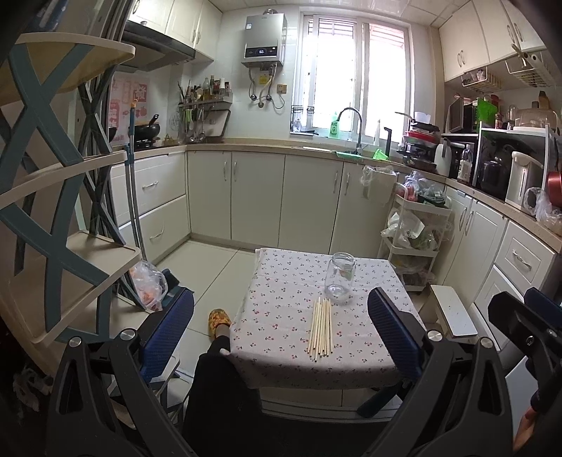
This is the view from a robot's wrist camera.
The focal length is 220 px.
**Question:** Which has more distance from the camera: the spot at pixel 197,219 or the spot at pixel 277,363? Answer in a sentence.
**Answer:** The spot at pixel 197,219 is farther.

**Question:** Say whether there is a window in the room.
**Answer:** Yes, there is.

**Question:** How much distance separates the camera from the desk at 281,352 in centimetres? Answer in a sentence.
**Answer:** It's roughly 42 centimeters from the lens.

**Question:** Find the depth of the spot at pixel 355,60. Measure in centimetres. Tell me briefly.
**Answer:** Looks like 148 centimeters.

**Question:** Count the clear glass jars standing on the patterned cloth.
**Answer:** There is one clear glass jar on the cloth.

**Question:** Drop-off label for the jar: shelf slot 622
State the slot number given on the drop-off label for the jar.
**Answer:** The jar's drop-off label gives slot 622.

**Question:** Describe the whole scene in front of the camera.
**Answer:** A wide-angle view shows a kitchen with pale cabinets, a curved countertop and a bright window at the back. In the middle is a surface covered with a light patterned cloth, holding a clear glass jar and several thin wooden sticks. Dark gripper fingers reach in from the lower part of the picture.

